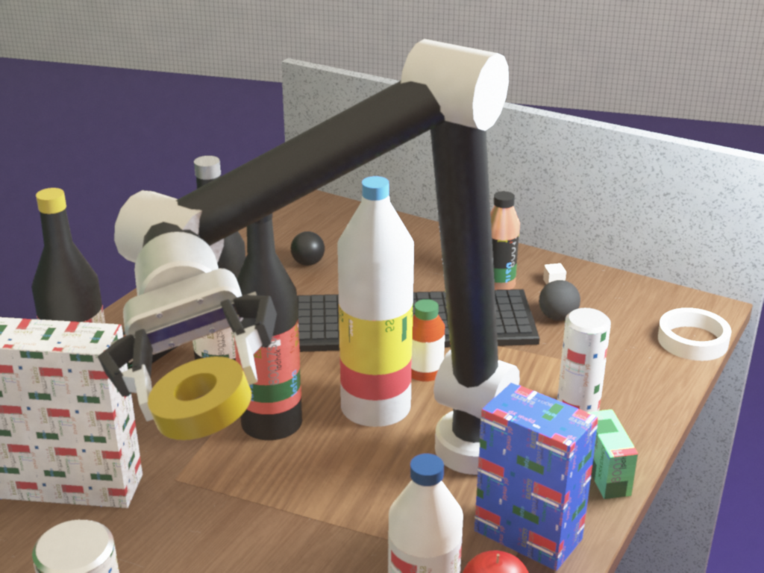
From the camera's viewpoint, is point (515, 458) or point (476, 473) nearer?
point (515, 458)

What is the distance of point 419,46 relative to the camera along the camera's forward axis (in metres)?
0.993

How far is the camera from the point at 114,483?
121.1cm

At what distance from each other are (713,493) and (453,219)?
945 millimetres

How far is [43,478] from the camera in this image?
47.94 inches

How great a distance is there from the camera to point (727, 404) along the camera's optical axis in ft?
5.579

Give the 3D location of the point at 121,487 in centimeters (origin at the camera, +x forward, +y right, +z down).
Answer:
(121.2, -28.7, 22.2)

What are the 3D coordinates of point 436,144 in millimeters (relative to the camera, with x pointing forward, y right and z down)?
(1026, 51, -133)

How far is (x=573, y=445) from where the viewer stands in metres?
1.066

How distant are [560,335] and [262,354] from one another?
18.47 inches

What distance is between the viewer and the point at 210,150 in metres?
3.735

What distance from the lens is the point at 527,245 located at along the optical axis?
69.10 inches

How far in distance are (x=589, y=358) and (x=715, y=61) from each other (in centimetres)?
284.2

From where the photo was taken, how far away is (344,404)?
136.6 cm

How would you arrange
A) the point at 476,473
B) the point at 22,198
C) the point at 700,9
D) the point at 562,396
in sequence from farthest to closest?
the point at 700,9
the point at 22,198
the point at 562,396
the point at 476,473

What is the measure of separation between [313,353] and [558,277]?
0.397 m

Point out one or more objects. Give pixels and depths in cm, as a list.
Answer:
- box (534, 474): 110.6 cm

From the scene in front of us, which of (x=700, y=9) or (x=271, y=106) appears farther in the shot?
(x=271, y=106)
